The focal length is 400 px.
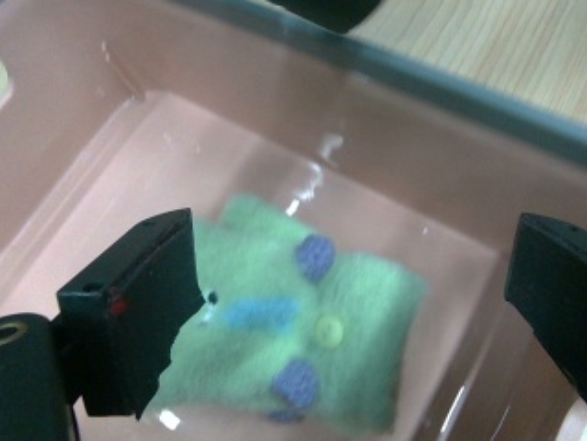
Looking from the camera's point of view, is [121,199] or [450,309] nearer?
[450,309]

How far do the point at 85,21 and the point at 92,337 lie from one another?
17.9cm

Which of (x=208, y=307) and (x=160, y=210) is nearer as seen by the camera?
(x=208, y=307)

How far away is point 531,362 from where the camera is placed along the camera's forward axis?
15.1 cm

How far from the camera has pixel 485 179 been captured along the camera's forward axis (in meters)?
0.13

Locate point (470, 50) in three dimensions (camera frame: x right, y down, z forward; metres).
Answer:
(0.098, -0.094, 0.213)

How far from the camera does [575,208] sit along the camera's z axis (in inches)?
4.56

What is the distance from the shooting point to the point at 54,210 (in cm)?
22.6

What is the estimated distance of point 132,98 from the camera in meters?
0.24

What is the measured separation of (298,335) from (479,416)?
0.273 ft

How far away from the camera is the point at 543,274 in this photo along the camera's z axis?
0.08m

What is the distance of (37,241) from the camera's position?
0.22m

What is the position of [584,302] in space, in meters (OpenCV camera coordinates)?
(0.053, 0.015, 0.070)

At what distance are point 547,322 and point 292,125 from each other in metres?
0.13

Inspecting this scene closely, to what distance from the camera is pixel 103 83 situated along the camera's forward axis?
0.739 feet

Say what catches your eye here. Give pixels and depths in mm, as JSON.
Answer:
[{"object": "green glove", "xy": [294, 339], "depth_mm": 139}]

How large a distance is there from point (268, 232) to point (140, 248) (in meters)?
0.08
